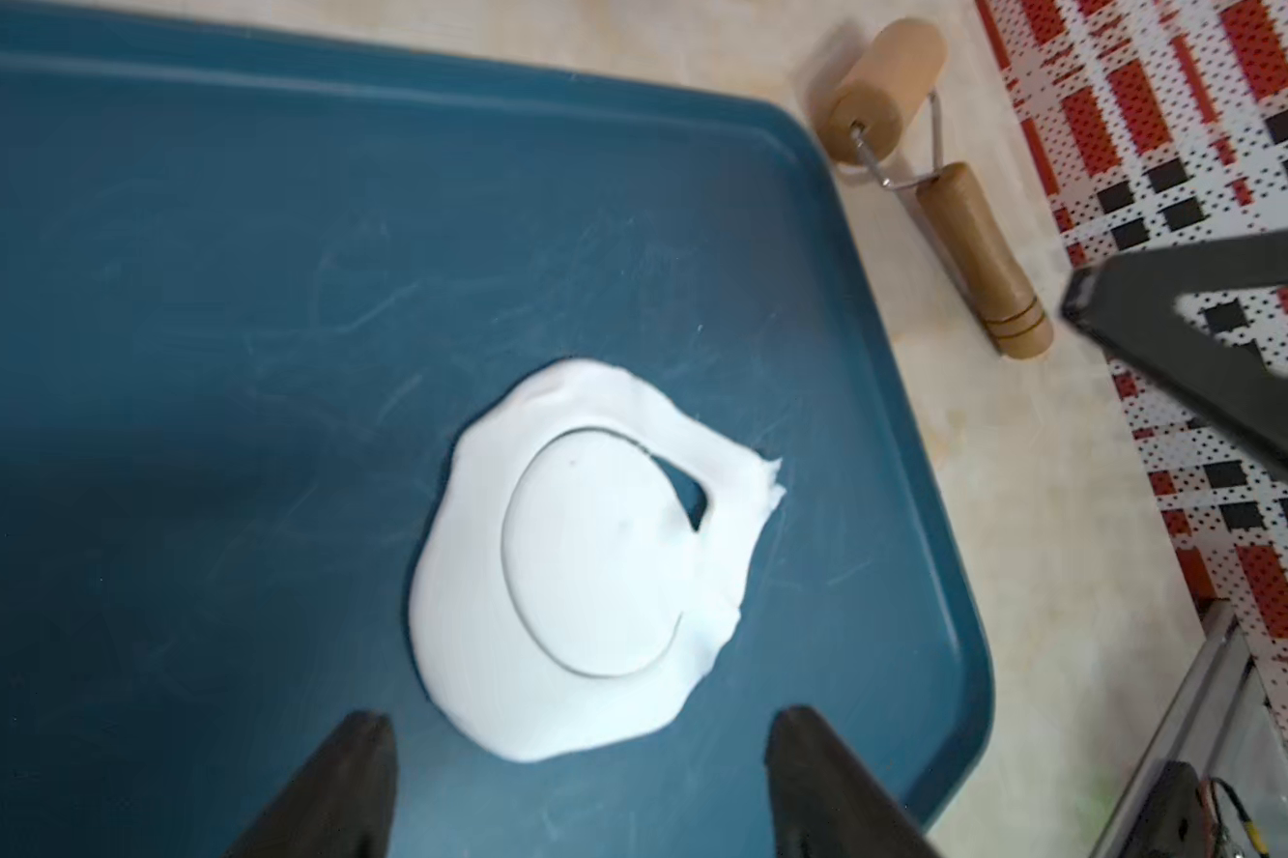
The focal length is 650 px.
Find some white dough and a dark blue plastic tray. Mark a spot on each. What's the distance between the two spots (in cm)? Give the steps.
White dough: at (575, 601), depth ≈ 17.2 cm
Dark blue plastic tray: at (92, 296), depth ≈ 13.4 cm
Offset in the image plane ≈ 12.2 cm
Depth offset = 17.2 - 13.4 = 3.8 cm
Straight-line distance = √(offset in the image plane² + depth offset²) = √(12.2² + 3.8²) = 12.8 cm
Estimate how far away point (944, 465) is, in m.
0.32
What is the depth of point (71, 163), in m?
0.14
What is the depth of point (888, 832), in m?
0.07
